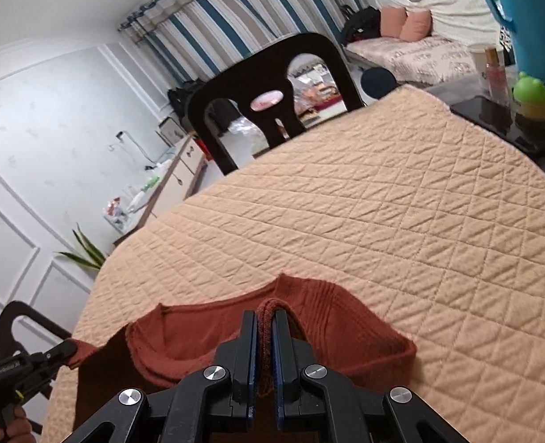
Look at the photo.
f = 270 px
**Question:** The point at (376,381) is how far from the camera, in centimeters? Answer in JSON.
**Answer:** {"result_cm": 14.2}

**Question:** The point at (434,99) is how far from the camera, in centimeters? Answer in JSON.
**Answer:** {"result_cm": 35.4}

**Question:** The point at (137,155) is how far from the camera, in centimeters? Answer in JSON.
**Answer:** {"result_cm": 241.3}

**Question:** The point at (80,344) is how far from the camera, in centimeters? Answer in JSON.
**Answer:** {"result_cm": 23.4}

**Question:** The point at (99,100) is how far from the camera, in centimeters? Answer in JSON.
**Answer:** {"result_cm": 220.6}

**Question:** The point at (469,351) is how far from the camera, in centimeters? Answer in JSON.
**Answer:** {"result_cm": 13.0}

